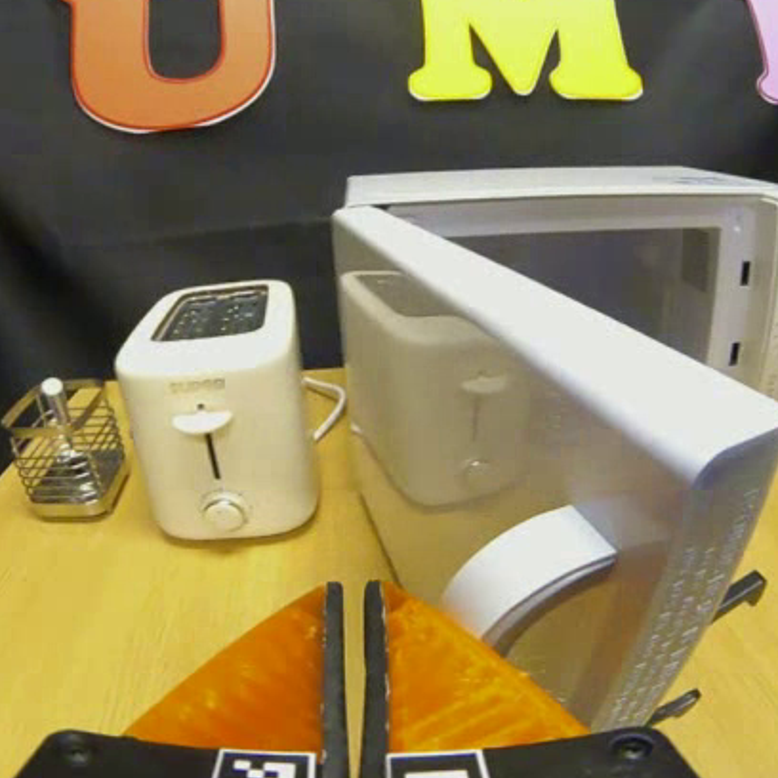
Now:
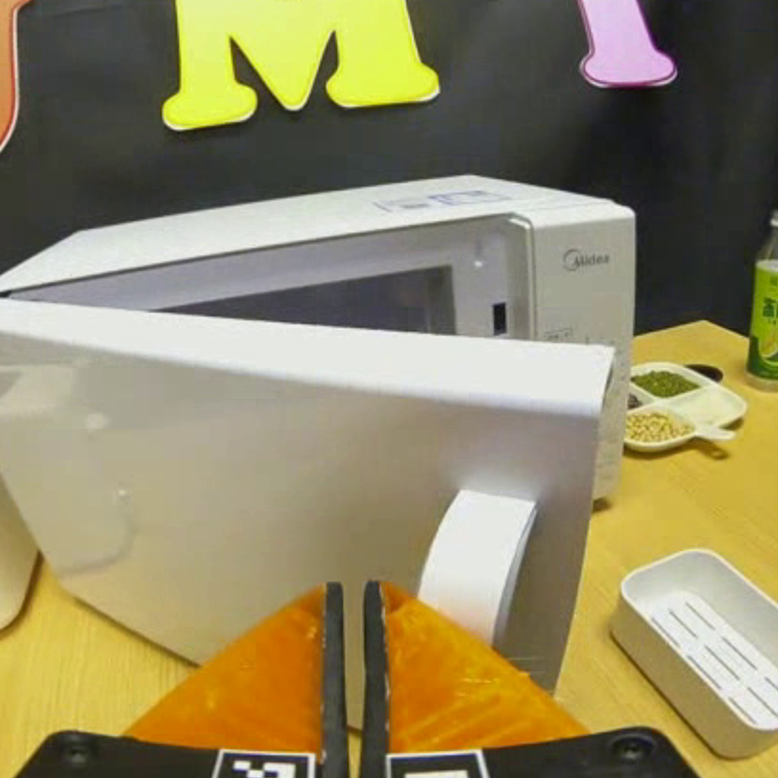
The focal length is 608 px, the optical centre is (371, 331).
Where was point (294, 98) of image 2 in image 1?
[523, 84]
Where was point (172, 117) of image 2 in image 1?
[416, 88]
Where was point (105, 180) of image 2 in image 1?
[352, 138]
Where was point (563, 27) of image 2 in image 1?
[743, 47]
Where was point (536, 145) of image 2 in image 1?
[721, 149]
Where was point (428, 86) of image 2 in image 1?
[633, 87]
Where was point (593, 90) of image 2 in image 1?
[767, 106]
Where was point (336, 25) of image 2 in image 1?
[558, 24]
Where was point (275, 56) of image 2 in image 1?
[507, 45]
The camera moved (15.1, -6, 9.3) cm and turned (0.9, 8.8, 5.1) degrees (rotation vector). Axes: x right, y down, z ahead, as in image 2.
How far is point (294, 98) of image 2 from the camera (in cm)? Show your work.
Same point in image 1: (523, 84)
Lens distortion: too large to triangulate
Depth ≈ 70.0 cm
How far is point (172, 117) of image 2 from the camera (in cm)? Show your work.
Same point in image 1: (416, 88)
Lens distortion: too large to triangulate
Depth ≈ 66.0 cm
